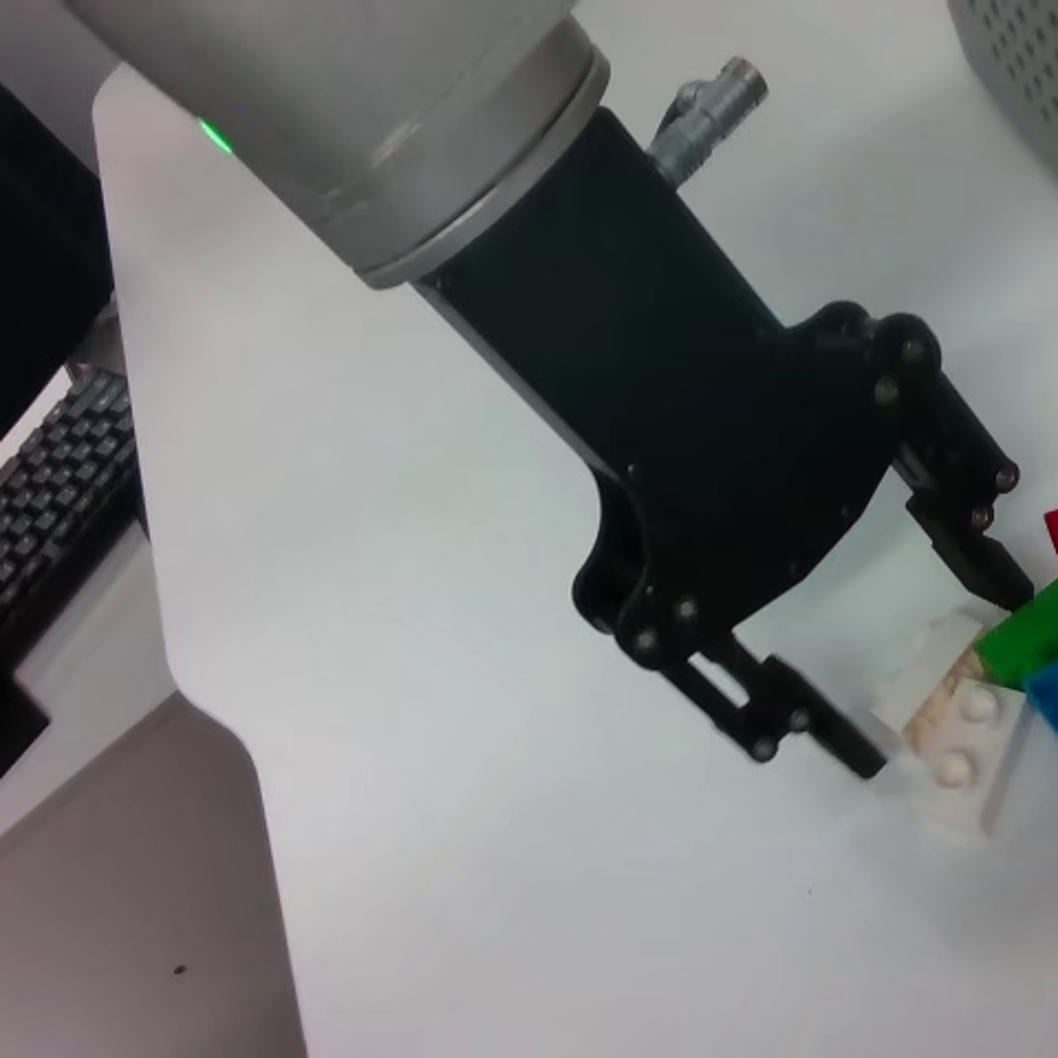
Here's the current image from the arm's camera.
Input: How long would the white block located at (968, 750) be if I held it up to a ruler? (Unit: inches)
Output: 1.2 inches.
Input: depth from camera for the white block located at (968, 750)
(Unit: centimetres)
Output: 29.5 centimetres.
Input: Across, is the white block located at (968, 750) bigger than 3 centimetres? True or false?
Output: False.
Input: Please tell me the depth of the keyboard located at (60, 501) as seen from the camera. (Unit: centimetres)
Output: 82.4 centimetres.
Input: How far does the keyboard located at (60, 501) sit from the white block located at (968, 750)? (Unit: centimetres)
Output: 69.7 centimetres.
